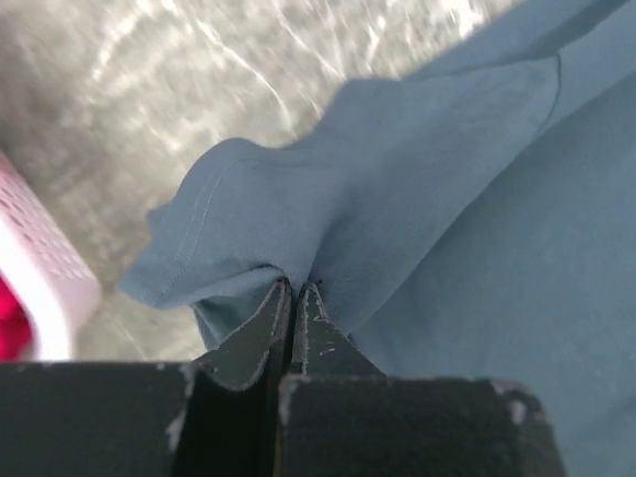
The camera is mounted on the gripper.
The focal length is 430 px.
Prompt: Camera distance of the spot at (579, 33)? Roughly is fine.
Response: about 24 cm

Prompt: Depth-wise, how much farther is the spot at (95, 328) than the basket located at (16, 249)? Roughly is fine.
Response: about 11 cm

Prompt: i need the depth for the spot at (257, 137)
Roughly is fine.
Response: about 26 cm

Prompt: Pick the farther one: the spot at (262, 253) or the spot at (139, 201).
Response: the spot at (139, 201)

Prompt: Camera distance of the spot at (621, 363)? Roughly is fine.
Response: about 26 cm

Prompt: distance camera the spot at (603, 65)
Roughly is fine.
Response: about 24 cm

Prompt: distance from the basket located at (16, 249) to the spot at (262, 253)? Roughly is fine.
Response: about 10 cm

